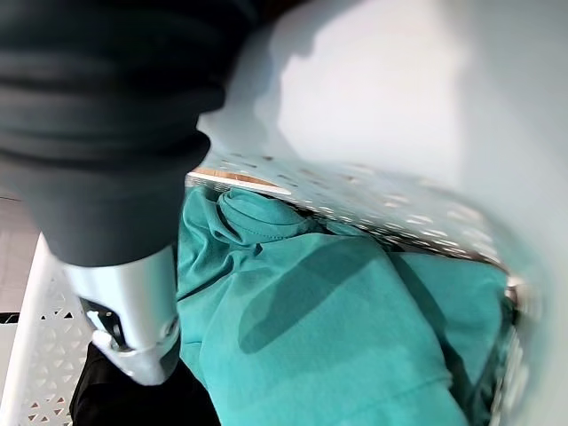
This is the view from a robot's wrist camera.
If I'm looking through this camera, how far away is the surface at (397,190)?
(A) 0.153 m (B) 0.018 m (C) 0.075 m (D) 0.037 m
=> C
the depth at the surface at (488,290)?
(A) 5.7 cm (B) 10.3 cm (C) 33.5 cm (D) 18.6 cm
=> B
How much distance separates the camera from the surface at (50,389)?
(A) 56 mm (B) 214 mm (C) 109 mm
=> B
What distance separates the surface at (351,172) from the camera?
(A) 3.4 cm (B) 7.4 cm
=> B
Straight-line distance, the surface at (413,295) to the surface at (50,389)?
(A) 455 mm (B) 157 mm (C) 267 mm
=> C
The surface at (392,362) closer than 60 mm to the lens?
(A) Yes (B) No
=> B
